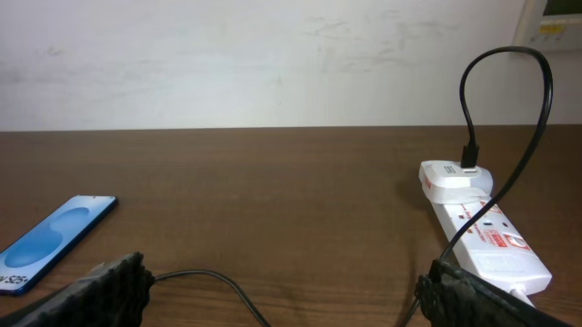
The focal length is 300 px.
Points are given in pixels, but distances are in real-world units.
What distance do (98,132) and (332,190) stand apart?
566 mm

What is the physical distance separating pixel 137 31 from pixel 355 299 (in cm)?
59.6

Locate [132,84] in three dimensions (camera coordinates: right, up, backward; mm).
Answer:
(-329, 164, -619)

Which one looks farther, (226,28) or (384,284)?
(226,28)

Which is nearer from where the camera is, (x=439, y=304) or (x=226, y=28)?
(x=439, y=304)

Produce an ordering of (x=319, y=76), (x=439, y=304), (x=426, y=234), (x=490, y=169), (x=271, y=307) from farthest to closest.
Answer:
(x=319, y=76)
(x=490, y=169)
(x=426, y=234)
(x=271, y=307)
(x=439, y=304)

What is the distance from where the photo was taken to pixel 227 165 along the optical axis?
505 mm

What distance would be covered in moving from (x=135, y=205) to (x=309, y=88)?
0.375 m

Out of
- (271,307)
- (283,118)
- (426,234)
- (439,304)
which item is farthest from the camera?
(283,118)

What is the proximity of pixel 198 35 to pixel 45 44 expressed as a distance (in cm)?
32.6

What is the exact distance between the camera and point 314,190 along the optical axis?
42.6 centimetres

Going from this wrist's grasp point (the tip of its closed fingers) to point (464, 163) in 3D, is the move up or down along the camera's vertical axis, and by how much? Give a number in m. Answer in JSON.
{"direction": "up", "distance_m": 0.033}

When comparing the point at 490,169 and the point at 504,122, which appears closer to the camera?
the point at 490,169

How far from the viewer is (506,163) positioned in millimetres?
464

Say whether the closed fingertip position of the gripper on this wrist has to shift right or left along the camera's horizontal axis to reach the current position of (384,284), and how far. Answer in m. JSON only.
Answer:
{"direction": "right", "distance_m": 0.092}

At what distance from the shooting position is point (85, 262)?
0.327m

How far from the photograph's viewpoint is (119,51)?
58.7 centimetres

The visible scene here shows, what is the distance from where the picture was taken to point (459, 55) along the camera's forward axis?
53.3 centimetres

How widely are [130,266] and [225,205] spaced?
1.067ft

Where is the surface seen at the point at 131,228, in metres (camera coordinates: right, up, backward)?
(-0.200, -0.084, -0.375)

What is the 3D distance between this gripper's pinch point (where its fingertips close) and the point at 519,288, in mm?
266

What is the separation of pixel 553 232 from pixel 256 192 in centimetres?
36.1

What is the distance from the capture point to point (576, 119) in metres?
0.570

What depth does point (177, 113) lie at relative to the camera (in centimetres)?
64.2

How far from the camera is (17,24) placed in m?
0.581

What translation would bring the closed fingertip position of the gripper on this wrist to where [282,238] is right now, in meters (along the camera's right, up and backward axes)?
(-0.007, -0.054, -0.251)

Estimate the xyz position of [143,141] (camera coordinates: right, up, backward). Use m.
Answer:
(-0.302, 0.045, -0.612)
